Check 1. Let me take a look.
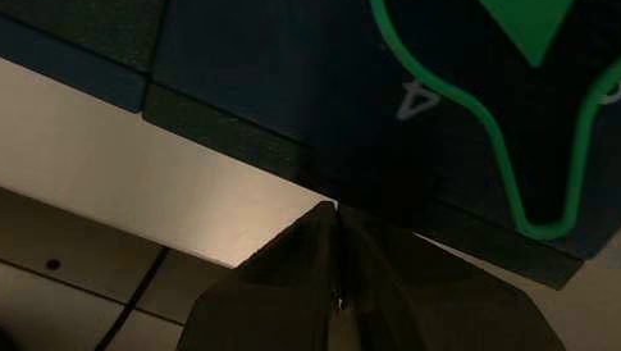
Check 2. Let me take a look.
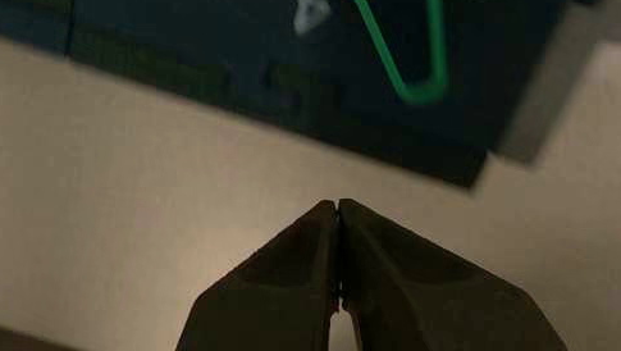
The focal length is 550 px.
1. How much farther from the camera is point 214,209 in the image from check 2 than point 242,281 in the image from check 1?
15.3 cm.
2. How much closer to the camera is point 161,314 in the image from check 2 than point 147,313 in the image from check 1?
13.2 cm.
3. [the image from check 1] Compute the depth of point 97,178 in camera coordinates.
24.6 cm.
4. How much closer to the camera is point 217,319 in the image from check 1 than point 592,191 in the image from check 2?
14.4 cm.
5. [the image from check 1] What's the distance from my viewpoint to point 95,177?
24.6 cm.
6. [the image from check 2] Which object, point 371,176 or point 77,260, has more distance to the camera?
Point 77,260.
